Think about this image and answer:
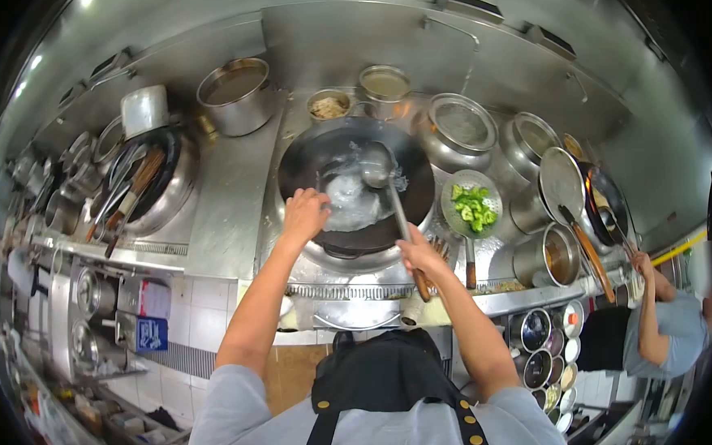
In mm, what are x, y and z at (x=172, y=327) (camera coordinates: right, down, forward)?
(-1377, 786, 1375)

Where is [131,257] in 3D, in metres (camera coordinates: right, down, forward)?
(-1.004, 0.152, 0.768)

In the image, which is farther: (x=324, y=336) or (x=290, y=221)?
(x=324, y=336)

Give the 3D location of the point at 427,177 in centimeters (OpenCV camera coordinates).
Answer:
(20.8, -13.2, 69.7)

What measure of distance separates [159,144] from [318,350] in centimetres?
142.9

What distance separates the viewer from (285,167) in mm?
732

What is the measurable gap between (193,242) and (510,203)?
1321 millimetres

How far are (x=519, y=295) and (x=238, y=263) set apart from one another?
0.990 metres

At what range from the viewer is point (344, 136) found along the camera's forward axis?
76.3cm

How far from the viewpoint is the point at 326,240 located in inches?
24.61

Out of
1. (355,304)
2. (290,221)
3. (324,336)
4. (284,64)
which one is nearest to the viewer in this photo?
(290,221)

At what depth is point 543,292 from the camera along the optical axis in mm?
750

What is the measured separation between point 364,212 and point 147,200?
87.1 cm

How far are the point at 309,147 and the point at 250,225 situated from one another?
1.076ft

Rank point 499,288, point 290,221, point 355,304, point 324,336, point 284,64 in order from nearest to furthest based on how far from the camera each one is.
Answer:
point 290,221, point 355,304, point 499,288, point 284,64, point 324,336

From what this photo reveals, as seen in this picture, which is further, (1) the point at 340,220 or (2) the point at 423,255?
(1) the point at 340,220

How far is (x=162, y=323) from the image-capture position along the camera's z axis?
1.305 m

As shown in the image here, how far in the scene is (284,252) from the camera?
0.441 m

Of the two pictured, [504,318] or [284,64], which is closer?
[504,318]

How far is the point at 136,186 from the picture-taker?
2.234 ft

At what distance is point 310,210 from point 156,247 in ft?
2.800

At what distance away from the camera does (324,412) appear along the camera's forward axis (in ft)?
0.815

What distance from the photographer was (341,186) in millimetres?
778
